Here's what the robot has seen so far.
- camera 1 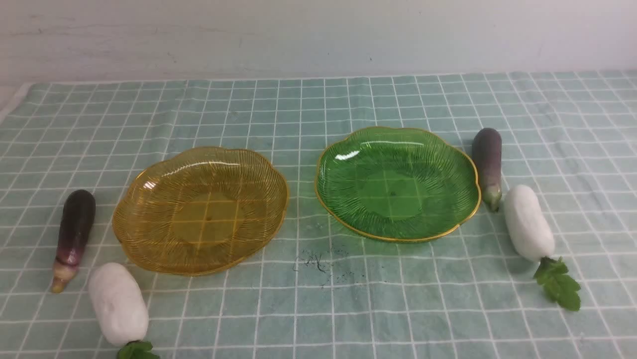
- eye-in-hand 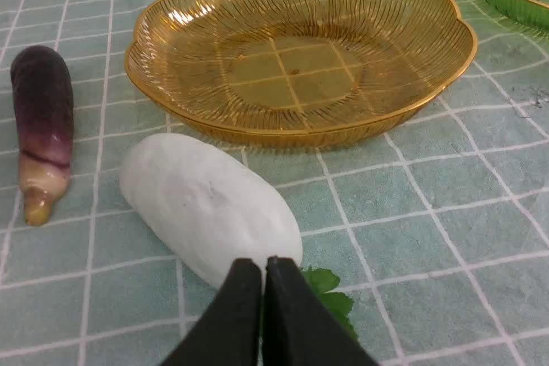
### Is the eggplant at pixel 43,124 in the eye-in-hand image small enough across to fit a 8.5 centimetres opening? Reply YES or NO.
YES

